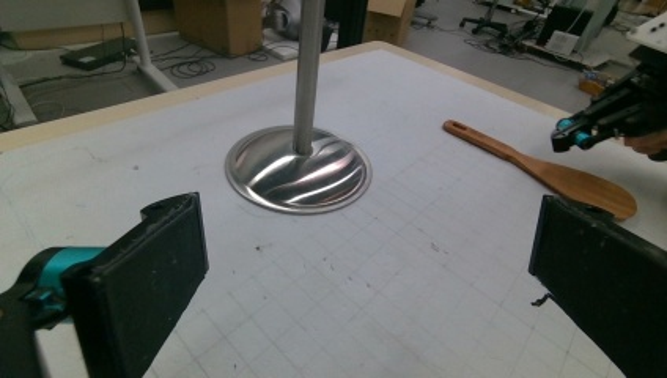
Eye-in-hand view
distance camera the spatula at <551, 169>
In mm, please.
398 mm.

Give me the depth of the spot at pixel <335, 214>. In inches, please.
12.1 in.

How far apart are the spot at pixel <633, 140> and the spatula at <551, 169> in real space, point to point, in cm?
7.8 cm.

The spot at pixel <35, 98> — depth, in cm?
156.9 cm.

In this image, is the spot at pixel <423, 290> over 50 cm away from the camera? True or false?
False.

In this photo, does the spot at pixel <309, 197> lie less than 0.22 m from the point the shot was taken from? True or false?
False.

